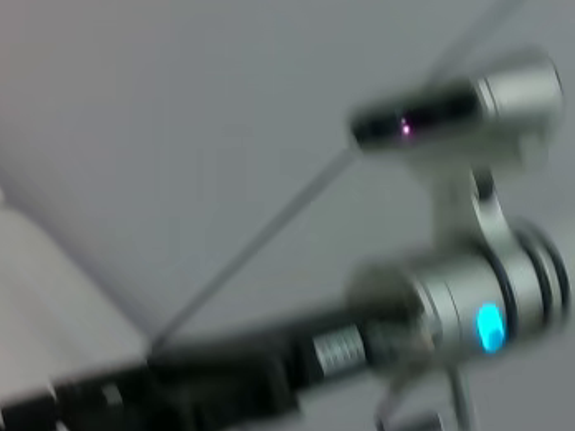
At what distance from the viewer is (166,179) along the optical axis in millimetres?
867

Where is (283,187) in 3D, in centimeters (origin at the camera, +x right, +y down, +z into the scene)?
(-0.4, -2.4, 85.1)

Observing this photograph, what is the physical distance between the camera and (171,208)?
86.6 centimetres

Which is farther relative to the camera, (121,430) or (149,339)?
(149,339)

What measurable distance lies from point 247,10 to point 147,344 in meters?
0.29

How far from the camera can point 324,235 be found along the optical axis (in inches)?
33.21

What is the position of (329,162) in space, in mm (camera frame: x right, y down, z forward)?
(35, -45, 846)

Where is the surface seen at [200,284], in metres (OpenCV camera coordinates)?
(-0.074, 0.060, 0.859)

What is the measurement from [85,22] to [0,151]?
135 mm

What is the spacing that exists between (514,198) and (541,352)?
12.6 cm

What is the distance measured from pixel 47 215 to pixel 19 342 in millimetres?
281

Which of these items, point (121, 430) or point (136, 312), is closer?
point (121, 430)

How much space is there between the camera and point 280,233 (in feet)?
2.79

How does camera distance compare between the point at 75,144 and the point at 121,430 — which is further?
the point at 75,144

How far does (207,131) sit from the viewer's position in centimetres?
86.3

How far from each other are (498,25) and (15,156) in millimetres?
428

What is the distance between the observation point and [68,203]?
880 millimetres

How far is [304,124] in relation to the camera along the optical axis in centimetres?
85.0

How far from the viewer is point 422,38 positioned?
837mm

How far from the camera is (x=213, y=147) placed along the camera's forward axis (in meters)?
0.86
